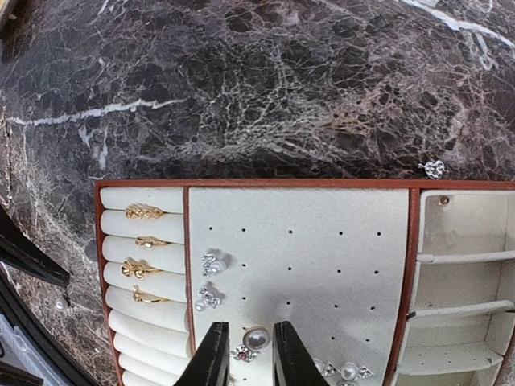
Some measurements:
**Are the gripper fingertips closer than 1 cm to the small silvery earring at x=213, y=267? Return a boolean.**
false

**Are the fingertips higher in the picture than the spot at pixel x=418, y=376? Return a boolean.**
true

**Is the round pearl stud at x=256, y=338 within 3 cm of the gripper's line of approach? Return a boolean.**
true

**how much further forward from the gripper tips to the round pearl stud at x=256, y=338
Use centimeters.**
0.6 cm

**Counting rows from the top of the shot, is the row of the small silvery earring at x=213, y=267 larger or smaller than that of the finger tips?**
smaller

